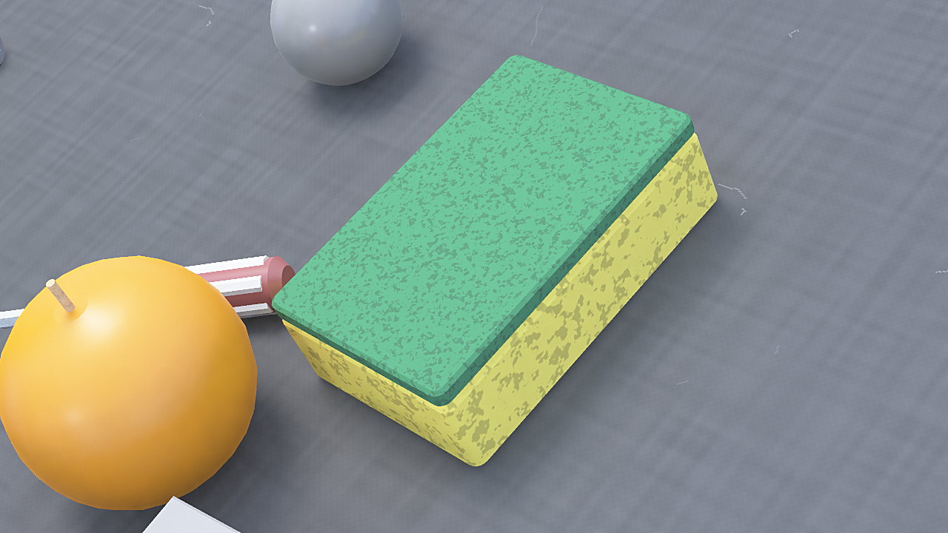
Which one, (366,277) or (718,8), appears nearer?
(366,277)

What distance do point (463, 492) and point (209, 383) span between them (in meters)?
0.070

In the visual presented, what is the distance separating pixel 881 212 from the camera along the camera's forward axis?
0.442m

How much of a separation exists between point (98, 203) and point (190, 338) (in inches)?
5.88

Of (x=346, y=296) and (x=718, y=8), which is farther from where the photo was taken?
(x=718, y=8)

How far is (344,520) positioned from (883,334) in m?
0.144

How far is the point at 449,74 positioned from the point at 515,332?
5.70 inches

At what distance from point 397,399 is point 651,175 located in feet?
0.287

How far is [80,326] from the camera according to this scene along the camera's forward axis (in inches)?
16.68

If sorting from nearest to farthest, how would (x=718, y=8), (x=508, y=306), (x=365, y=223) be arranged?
(x=508, y=306) → (x=365, y=223) → (x=718, y=8)

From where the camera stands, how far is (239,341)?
44.2 centimetres

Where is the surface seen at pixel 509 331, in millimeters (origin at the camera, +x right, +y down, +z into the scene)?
(9, 16, 418)

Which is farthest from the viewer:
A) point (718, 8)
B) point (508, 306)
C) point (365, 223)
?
point (718, 8)

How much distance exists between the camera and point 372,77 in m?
0.555

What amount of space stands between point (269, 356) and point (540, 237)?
0.098 metres

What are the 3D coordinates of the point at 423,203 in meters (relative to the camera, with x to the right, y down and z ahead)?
(-0.014, -0.017, 0.455)

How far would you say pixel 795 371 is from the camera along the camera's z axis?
0.417 metres

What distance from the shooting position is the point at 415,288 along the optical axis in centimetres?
43.4

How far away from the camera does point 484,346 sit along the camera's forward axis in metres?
0.414

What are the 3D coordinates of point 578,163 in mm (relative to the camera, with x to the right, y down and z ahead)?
(27, -27, 444)

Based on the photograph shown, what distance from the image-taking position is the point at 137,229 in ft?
1.785

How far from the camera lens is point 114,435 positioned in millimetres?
418

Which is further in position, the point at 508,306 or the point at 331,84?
the point at 331,84
